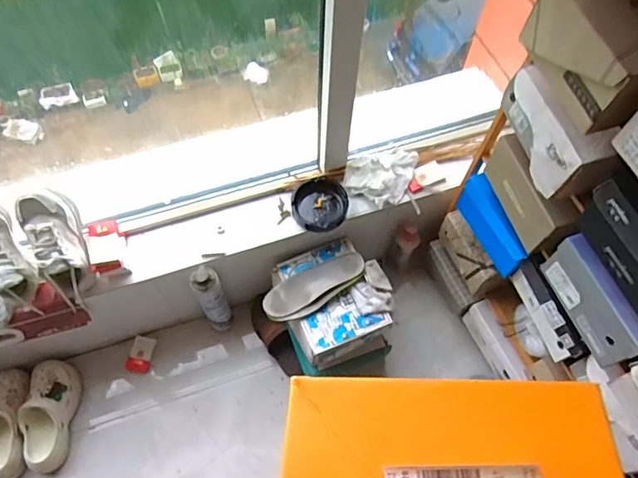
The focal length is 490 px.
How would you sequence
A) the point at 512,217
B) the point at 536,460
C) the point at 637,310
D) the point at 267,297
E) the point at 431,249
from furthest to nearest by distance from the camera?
the point at 431,249 → the point at 267,297 → the point at 512,217 → the point at 637,310 → the point at 536,460

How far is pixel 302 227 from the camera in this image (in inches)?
46.20

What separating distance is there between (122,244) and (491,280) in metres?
0.87

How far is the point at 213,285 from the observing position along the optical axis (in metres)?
1.12

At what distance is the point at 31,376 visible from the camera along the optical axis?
4.047ft

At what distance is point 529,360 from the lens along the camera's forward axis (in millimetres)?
1158

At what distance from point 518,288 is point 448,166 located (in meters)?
0.36

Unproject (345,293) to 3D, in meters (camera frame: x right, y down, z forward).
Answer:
(0.063, 0.132, 1.195)

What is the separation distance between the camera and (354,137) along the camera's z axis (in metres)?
1.63

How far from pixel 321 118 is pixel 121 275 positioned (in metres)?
0.58

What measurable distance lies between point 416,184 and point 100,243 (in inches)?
30.51

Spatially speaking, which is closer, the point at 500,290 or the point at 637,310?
the point at 637,310

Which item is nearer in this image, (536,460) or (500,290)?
(536,460)

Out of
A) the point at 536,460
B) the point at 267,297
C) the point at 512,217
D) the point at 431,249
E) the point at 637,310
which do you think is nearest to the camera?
the point at 536,460

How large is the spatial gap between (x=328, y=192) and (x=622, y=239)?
0.67m

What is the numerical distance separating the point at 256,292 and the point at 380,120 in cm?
69.5

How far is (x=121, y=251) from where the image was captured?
3.695ft

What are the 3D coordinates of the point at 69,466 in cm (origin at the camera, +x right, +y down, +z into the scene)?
(-62.0, 56.7, 120.8)

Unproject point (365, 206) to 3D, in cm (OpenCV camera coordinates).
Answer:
(11.6, -8.1, 121.5)

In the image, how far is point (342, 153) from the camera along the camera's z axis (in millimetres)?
1174

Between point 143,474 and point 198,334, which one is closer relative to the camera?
point 143,474

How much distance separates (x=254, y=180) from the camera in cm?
122.8

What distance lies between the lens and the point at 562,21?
67.4cm
